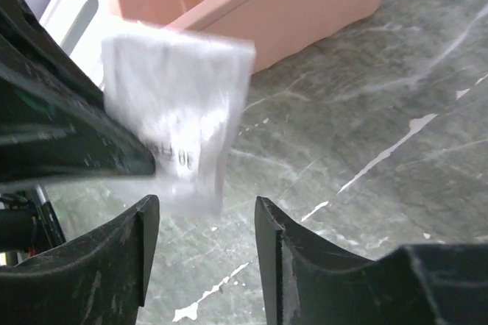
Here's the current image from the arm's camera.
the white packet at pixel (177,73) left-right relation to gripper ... Left.
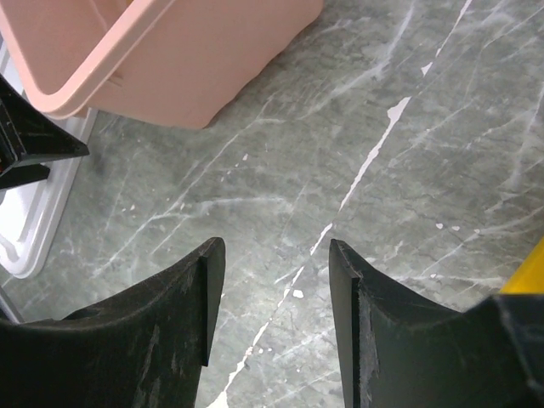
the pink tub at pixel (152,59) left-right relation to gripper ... Left.
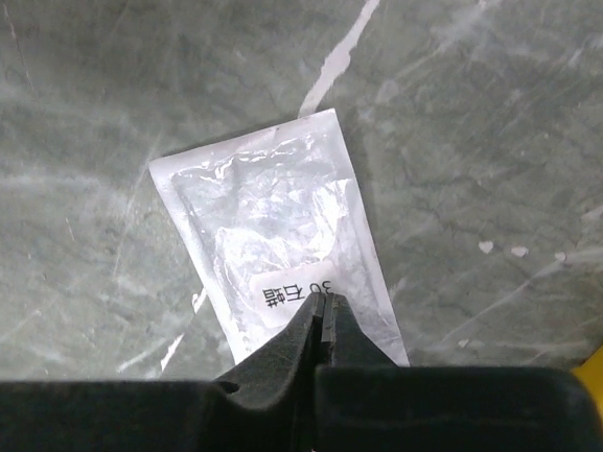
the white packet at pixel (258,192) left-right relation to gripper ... Left.
